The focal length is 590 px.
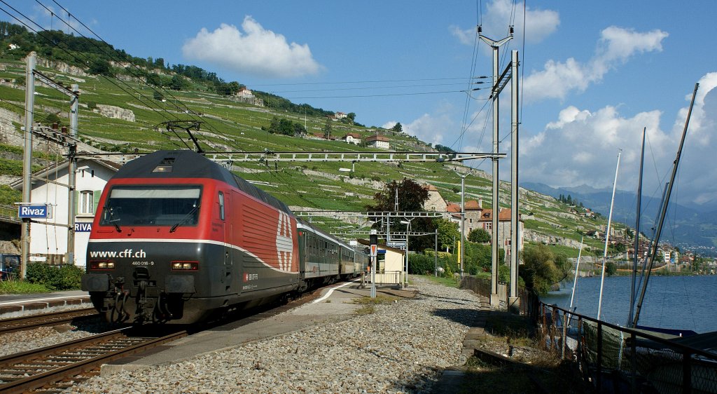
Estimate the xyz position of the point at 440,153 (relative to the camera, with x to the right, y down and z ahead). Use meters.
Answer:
(3.15, -1.65, 22.44)

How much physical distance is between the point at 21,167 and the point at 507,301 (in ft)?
141

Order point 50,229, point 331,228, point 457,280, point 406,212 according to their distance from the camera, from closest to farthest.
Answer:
point 50,229 → point 406,212 → point 457,280 → point 331,228

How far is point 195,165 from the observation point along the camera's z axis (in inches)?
496

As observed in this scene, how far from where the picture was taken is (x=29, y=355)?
9227mm

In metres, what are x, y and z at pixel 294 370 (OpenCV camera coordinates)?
(-0.96, 2.60, 8.80)

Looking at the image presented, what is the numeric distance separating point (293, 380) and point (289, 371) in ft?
1.85

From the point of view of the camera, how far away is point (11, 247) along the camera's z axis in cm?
3434

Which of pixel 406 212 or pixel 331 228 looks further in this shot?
pixel 331 228

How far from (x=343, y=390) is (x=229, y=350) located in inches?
130

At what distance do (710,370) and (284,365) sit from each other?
6.06 metres

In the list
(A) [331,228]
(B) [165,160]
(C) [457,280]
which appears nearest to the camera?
(B) [165,160]

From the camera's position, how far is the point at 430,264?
231ft

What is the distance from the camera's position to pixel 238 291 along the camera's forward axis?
13305 mm

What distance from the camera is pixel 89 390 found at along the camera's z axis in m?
7.30

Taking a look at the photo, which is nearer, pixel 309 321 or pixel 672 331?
pixel 309 321

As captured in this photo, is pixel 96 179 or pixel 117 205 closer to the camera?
pixel 117 205

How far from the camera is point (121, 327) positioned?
13523 mm

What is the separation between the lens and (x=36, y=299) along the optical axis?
19062 mm

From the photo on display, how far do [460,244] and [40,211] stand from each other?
3991 centimetres

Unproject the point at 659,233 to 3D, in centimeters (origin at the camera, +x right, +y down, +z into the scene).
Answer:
(1430, 171, 2781)

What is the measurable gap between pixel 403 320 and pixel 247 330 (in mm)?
5009

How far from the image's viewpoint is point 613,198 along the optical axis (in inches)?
1479
